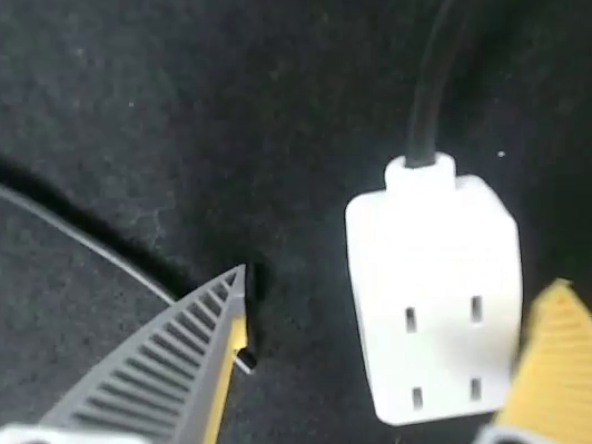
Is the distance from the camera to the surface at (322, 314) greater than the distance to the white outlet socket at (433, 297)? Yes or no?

yes

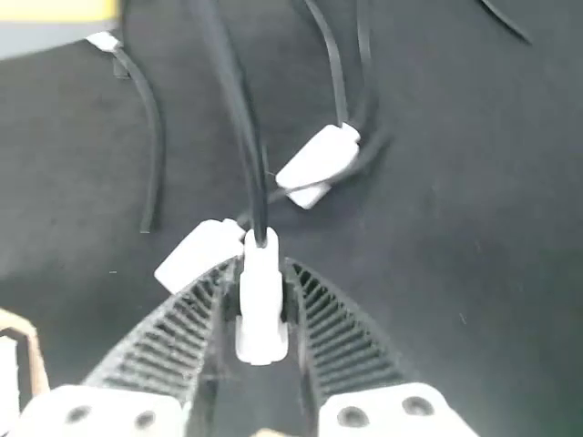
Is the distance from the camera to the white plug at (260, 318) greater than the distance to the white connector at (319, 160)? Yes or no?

no

